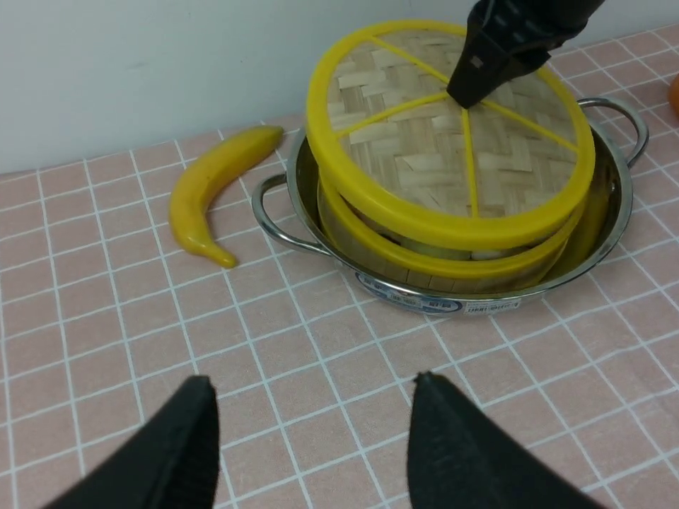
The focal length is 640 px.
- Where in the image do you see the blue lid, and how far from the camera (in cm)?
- There isn't a blue lid in this view.
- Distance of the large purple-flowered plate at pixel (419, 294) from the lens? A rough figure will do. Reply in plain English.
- No large purple-flowered plate in view, so I can't say.
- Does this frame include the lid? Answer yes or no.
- Yes.
